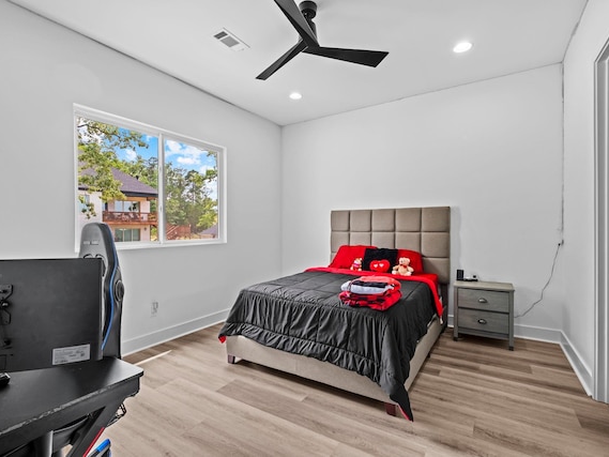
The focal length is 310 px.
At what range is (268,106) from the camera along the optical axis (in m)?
4.12

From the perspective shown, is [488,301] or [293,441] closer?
[293,441]

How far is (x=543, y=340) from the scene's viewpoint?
3077 millimetres

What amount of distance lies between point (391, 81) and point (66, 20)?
116 inches

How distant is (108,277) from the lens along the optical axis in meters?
1.32

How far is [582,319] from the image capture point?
92.6 inches

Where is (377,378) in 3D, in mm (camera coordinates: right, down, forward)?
(463, 948, 1961)

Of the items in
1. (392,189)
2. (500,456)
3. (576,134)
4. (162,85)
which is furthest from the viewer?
(392,189)

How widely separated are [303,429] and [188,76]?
3375mm

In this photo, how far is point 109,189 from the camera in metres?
2.95

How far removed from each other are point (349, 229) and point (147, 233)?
241cm

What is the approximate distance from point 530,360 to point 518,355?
0.10 meters

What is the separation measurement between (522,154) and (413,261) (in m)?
1.57

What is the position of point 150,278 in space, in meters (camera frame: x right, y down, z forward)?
(-1.54, 0.50, 3.16)

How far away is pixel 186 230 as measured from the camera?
12.0 feet

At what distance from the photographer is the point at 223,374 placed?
256cm

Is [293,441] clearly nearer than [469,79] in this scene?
Yes

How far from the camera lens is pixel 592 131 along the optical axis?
211 centimetres

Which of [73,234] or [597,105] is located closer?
[597,105]

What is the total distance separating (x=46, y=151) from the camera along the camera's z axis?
8.03ft

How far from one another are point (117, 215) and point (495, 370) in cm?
360

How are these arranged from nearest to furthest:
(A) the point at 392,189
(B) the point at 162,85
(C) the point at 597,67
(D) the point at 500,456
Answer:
(D) the point at 500,456 → (C) the point at 597,67 → (B) the point at 162,85 → (A) the point at 392,189

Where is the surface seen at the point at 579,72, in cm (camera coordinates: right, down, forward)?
(220, -125, 243)
